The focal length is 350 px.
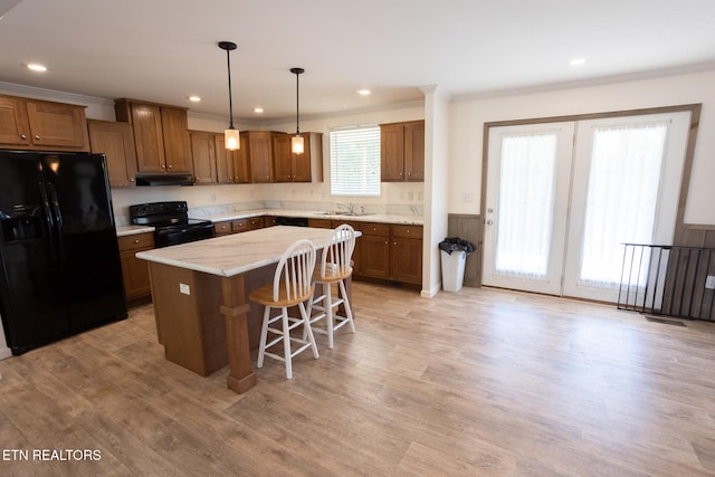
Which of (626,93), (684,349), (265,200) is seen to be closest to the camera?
(684,349)

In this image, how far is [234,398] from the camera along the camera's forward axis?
2.40 meters

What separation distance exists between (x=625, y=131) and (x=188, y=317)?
4.55 meters

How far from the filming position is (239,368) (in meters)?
2.46

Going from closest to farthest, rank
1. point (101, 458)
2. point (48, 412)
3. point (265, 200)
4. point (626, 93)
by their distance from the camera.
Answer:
point (101, 458), point (48, 412), point (626, 93), point (265, 200)

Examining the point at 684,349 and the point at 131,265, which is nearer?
the point at 684,349

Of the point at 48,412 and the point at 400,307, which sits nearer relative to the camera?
the point at 48,412

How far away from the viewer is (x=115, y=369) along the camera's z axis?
279 cm

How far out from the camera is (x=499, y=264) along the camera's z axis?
456 centimetres

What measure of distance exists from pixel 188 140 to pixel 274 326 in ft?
10.3

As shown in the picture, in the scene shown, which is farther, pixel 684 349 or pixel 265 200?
pixel 265 200

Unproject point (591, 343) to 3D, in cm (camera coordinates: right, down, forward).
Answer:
(207, 93, 309)

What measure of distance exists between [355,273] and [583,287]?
2.85m

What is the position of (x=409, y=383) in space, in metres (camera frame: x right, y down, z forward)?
(0.38, 1.06, 2.54)

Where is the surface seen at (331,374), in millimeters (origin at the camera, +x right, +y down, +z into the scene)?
(-201, 1044, 2672)

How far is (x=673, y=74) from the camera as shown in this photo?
3.37 meters

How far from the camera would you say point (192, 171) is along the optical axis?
16.4 ft

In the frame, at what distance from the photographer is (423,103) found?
475cm

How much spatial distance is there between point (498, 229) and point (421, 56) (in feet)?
8.06

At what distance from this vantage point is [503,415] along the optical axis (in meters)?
2.21

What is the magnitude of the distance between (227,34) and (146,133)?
2.64 m

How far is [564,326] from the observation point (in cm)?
344

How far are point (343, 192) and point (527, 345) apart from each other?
140 inches
